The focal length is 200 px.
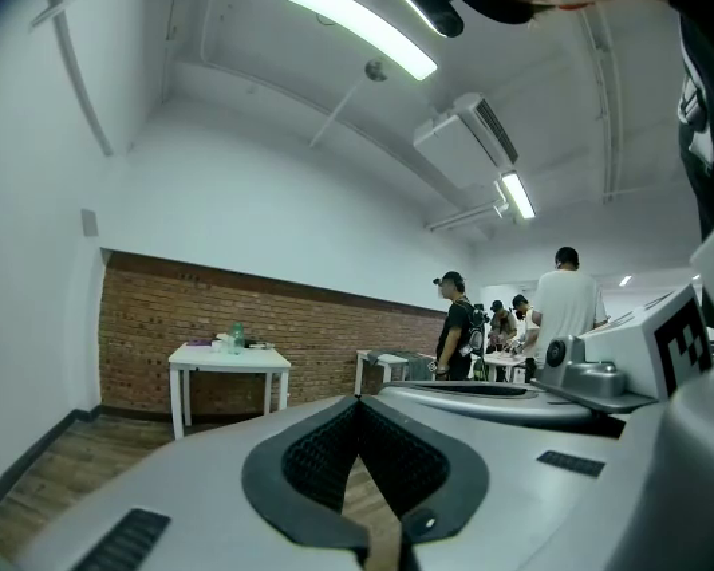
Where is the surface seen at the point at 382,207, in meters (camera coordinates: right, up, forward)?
(0.338, 1.041, 2.592)

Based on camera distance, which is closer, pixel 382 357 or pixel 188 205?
pixel 188 205

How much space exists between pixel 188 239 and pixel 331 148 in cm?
183.3

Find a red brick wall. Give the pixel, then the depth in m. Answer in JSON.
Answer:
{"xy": [318, 327], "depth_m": 2.052}

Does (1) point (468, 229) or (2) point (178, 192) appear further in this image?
(1) point (468, 229)

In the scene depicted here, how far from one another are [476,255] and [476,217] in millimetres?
1624

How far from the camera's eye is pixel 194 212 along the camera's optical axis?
135.1 centimetres

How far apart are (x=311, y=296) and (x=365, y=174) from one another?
1710 millimetres

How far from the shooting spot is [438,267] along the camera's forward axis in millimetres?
3243

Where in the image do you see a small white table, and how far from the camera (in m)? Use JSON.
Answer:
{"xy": [257, 358], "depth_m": 1.315}

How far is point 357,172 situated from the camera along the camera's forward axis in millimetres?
2392

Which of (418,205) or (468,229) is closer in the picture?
(418,205)

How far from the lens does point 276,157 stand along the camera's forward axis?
70.82 inches

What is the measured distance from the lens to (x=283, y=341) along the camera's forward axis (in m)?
1.825

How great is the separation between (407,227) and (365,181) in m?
0.894

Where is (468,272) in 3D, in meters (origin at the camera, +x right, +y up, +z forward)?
(2.302, 0.283, 3.908)

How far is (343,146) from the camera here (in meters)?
2.131

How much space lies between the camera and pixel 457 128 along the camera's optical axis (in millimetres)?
1376

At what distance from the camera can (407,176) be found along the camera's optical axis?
252.9cm
